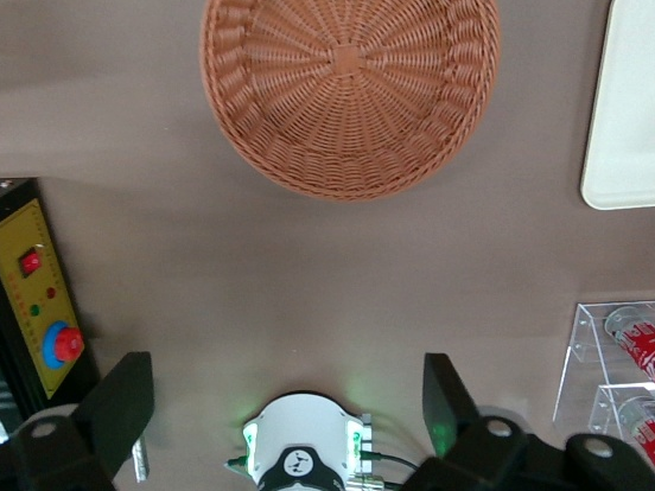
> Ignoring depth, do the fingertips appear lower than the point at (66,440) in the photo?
No.
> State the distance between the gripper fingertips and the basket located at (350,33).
Estimated at 15.7 inches.
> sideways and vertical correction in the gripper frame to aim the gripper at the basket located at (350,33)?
Move the gripper 1.6 inches to the right and 7.2 inches up.
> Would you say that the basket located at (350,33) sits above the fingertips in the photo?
Yes.
